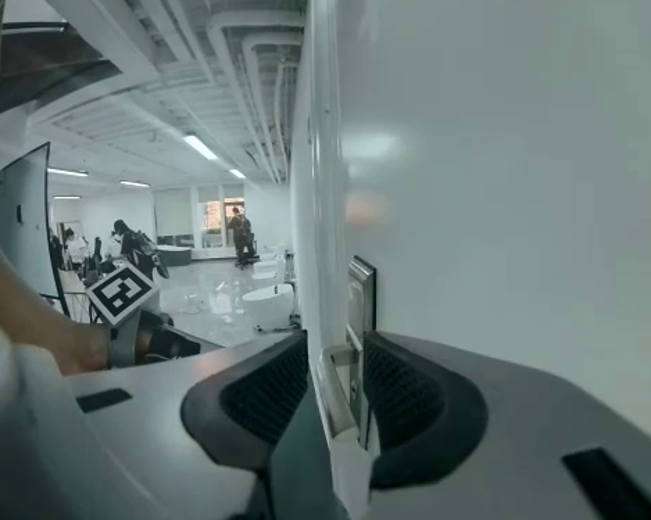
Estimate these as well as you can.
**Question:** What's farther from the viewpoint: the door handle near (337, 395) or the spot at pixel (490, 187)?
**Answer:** The door handle near (337, 395).

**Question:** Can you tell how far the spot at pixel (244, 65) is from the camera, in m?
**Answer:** 1.012 metres.

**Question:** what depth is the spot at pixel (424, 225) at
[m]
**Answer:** 0.131 metres.

